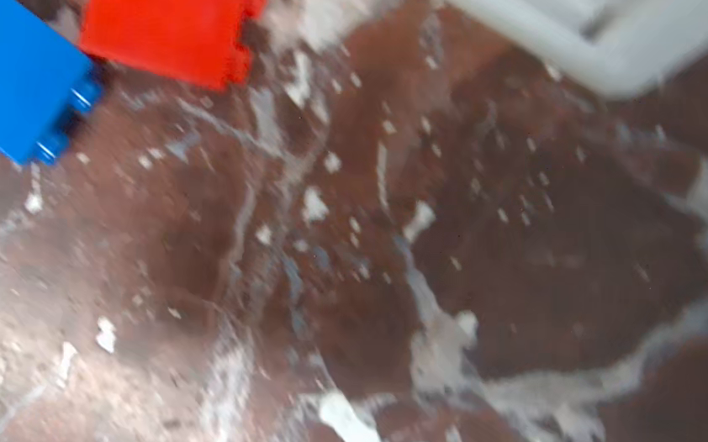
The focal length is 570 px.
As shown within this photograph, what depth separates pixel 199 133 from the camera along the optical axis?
152 millimetres

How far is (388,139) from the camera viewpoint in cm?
16.5

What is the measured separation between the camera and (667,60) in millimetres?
138

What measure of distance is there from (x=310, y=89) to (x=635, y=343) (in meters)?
0.107

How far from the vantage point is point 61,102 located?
0.127 meters

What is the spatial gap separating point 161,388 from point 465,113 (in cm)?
10.9

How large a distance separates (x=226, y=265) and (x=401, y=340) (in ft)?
0.169

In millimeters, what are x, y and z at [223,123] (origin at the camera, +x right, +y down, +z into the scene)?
(-35, -25, 153)

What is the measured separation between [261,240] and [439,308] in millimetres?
51

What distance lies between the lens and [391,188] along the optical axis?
0.547 ft

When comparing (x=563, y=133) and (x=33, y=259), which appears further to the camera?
(x=563, y=133)

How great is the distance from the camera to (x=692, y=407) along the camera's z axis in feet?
0.637

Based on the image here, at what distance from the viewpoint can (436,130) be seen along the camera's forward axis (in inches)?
6.60

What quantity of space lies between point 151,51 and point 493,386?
125 mm

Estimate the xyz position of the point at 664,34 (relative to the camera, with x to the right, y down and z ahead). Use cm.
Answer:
(5.6, -3.4, 13.4)

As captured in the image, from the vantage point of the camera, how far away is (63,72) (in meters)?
0.126

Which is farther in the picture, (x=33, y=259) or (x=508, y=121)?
(x=508, y=121)

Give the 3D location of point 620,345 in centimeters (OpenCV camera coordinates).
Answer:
(6.6, 3.0, 18.7)

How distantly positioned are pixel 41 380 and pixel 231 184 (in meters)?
0.077

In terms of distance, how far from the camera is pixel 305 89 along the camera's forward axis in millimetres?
157
